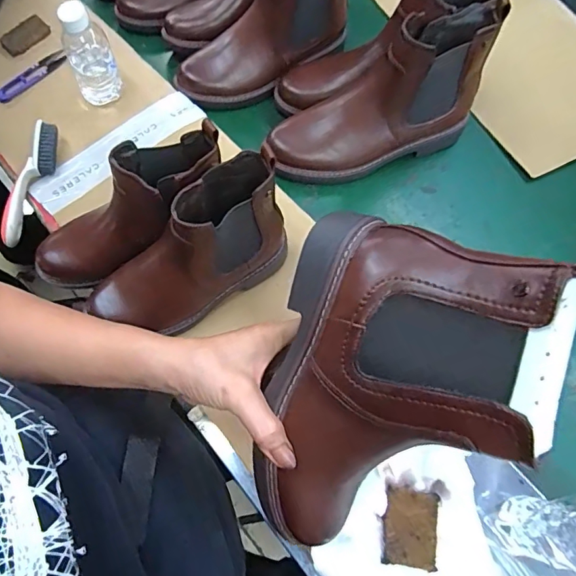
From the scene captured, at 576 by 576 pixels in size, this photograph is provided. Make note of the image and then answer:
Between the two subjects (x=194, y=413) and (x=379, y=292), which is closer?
(x=379, y=292)

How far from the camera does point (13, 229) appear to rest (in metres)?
0.558

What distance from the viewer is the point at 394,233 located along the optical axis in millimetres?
318

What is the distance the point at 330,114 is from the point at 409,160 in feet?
0.440

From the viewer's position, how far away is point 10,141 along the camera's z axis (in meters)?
0.632

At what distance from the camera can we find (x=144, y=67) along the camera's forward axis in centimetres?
67.7

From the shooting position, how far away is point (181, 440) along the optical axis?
1.341ft

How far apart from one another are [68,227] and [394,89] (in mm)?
420

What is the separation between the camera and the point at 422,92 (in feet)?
1.921

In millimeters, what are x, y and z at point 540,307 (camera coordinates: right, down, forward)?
(129, 10, 263)

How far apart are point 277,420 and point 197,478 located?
0.130 meters

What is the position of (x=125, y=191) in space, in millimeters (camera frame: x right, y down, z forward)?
(-164, -97, 461)

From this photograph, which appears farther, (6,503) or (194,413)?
(194,413)

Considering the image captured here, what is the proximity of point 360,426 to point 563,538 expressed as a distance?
30.3cm

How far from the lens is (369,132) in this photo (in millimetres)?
619

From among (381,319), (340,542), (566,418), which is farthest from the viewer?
(566,418)

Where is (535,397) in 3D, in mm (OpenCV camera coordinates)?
(127, 57, 264)

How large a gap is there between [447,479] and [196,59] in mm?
617

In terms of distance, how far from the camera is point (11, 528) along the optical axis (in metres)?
0.196

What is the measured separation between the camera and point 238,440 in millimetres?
534

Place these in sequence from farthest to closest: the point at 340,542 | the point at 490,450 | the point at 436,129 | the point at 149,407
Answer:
the point at 436,129, the point at 340,542, the point at 149,407, the point at 490,450

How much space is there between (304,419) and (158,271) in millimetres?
248

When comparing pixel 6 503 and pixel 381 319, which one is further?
pixel 381 319
